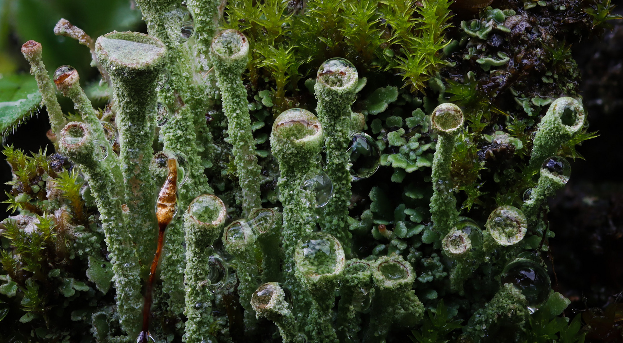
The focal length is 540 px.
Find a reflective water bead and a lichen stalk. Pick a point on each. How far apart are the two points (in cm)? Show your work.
Reflective water bead: pixel (528, 280), depth ≈ 3.4 cm
Lichen stalk: pixel (134, 122), depth ≈ 3.1 cm
Gap across the image ≈ 2.5 cm
Depth gap = 3.4 − 3.1 = 0.3 cm
Distance = √(gap across the image² + depth gap²) = √(2.5² + 0.3²) = 2.5 cm
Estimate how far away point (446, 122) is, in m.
0.032
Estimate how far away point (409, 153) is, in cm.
4.1
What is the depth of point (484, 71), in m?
0.044
